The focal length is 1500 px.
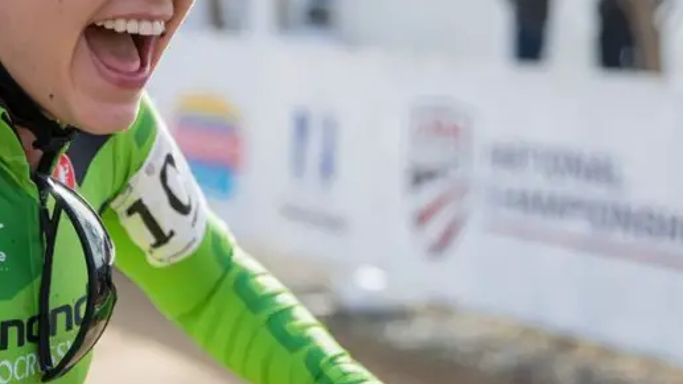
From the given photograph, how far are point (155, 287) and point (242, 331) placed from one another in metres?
0.19

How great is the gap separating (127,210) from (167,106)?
7.82m

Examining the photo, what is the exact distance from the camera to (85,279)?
6.51 feet

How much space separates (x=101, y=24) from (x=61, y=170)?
1.25 ft

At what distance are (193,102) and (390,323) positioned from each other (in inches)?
85.1

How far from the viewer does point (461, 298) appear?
311 inches

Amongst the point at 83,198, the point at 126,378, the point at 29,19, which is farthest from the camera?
the point at 126,378

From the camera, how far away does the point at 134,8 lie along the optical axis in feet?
5.81

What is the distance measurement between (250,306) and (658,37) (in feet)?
29.7

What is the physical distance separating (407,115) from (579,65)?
7473 mm

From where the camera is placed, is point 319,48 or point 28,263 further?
point 319,48

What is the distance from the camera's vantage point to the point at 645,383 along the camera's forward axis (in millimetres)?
7504

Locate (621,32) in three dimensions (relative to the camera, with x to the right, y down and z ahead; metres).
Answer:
(2.42, -1.39, 13.20)

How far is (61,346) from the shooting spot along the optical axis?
6.29 ft

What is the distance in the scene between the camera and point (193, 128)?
32.3 feet

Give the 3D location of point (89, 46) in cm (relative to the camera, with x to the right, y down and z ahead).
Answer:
(-31, -18, 180)

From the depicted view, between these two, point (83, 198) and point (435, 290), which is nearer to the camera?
point (83, 198)

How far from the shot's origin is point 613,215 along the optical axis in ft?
23.0

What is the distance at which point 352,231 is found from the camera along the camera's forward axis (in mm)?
8558

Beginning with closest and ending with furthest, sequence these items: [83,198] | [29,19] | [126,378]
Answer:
[29,19]
[83,198]
[126,378]

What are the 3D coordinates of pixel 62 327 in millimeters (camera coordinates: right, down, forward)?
(-360, 176, 1921)

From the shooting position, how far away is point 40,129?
1.90 m

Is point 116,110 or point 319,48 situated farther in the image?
point 319,48
